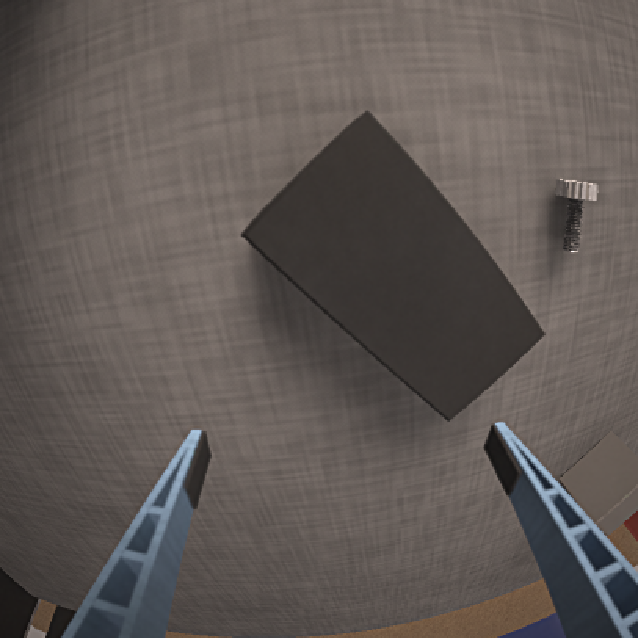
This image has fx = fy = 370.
Prompt: I want to know the distance between the gripper fingertips and the block at (610, 483). (in mm)
Response: The block at (610, 483) lies roughly 217 millimetres from the fingertips.

Prompt: left/right + up/down from the gripper axis to pixel (392, 65)
(in mm)
Response: The in-plane displacement between the gripper axis and pixel (392, 65) amounts to 20 millimetres to the right and 106 millimetres up.

Prompt: Quick one: depth of the bolt at (576, 209)? (in mm)
Response: The distance from the camera to the bolt at (576, 209) is 132 millimetres.

Prompt: Say whether I should move up or down, in my camera's view, to point at the block at (395, 268).
Response: To face the block at (395, 268) head-on, the arm should shift in its camera frame up.

Prompt: State the gripper-frame displacement from the fingertips to pixel (496, 558). (in mm)
Response: For the tool tip to get to pixel (496, 558), move it 142 millimetres to the right, 245 millimetres down and 63 millimetres forward.

Prompt: Quick sanity check: is pixel (565, 340) closer than 90 millimetres to the end effector tips?
Response: no

Prompt: Left or right: which way must the jaws travel to line up with the block at (395, 268)?
Response: To line up with the block at (395, 268), the gripper must shift right.

